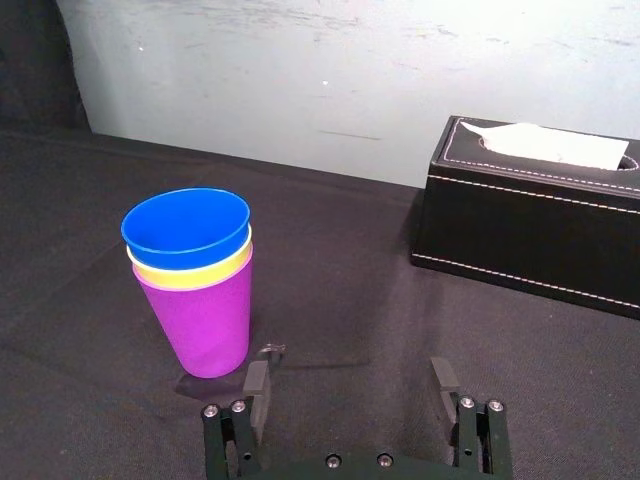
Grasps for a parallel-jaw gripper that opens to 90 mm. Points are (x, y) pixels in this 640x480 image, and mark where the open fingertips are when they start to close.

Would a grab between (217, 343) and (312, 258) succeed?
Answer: No

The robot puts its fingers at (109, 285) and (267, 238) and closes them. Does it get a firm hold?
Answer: Yes

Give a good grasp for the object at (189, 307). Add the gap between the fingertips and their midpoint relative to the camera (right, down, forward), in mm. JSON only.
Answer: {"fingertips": [[112, 279], [271, 246]], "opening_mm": 83, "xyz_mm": [-68, 9, 211]}

